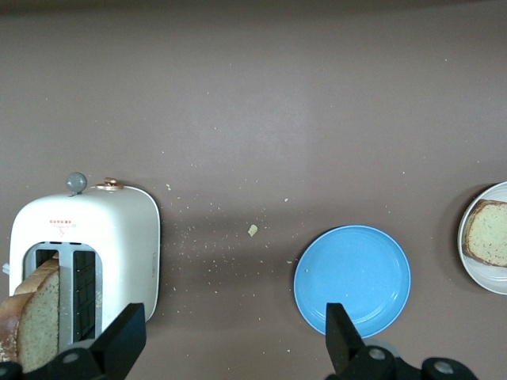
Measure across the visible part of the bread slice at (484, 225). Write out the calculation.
Actual size ≈ 10.9 cm
Edges: (484, 199), (484, 263)
Size in pixels = 263 − 199 = 64 px
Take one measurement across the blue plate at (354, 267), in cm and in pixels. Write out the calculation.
Actual size ≈ 19.7 cm
Edges: (295, 275), (410, 286)
Size in pixels = √((410 − 295)² + (286 − 275)²) = 116 px
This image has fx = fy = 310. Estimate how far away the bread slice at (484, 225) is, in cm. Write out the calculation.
Depth = focal length × actual size / size in pixels = 310 × 10.9 / 64 = 52.8 cm
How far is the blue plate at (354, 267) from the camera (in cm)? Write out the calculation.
Depth = focal length × actual size / size in pixels = 310 × 19.7 / 116 = 52.6 cm
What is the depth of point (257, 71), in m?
0.494
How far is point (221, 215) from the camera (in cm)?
51.3
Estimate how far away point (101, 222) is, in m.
0.346
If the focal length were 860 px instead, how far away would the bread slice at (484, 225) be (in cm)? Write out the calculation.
Depth = focal length × actual size / size in pixels = 860 × 10.9 / 64 = 146.5 cm
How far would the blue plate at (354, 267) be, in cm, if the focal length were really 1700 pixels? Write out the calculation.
Depth = focal length × actual size / size in pixels = 1700 × 19.7 / 116 = 288.7 cm
